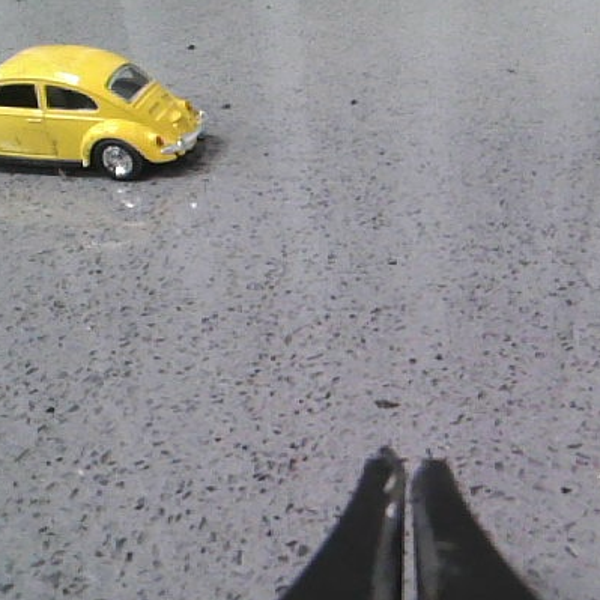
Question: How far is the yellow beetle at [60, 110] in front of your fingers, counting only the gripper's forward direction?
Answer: ~192 mm

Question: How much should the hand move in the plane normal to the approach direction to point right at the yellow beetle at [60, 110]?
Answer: 129 mm left, then 43 mm up

